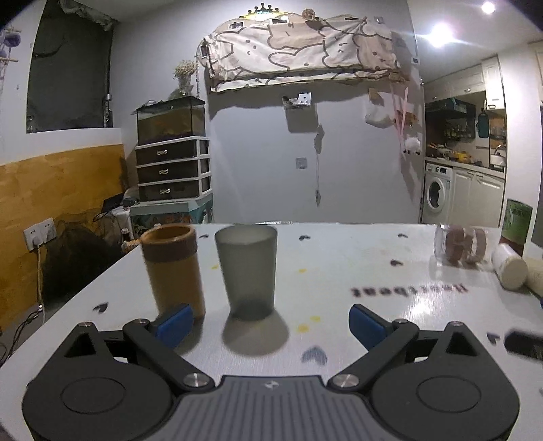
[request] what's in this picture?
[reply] A gripper with blue-lined fingers faces a white table holding two upright tapered cups and a few other cylindrical items to the right, with a grey wall, drawers and a washing machine behind.
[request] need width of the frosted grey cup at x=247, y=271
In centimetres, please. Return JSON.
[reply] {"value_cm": 6.6}
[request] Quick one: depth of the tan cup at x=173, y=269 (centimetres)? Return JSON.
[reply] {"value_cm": 27.8}
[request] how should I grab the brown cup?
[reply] Gently, around its sides.
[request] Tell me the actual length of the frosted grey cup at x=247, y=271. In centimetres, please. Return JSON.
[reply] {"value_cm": 12.4}
